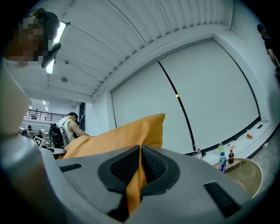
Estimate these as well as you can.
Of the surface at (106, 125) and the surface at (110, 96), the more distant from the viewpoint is the surface at (110, 96).
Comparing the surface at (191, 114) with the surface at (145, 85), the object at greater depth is the surface at (145, 85).
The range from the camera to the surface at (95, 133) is 2.10m.
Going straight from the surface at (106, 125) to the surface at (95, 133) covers 0.90m.
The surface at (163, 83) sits 1.24m from the camera.
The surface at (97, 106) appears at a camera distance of 2.19m.
